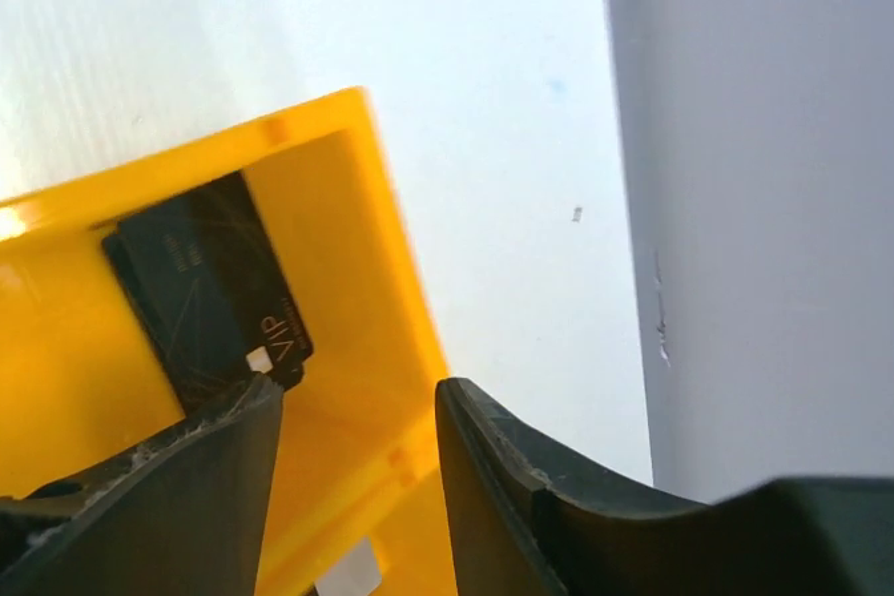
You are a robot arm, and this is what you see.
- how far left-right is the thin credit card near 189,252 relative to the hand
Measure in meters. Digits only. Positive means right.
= -0.063
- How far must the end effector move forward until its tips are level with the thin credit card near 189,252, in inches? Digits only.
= 2.9
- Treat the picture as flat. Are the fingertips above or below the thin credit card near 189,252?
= below
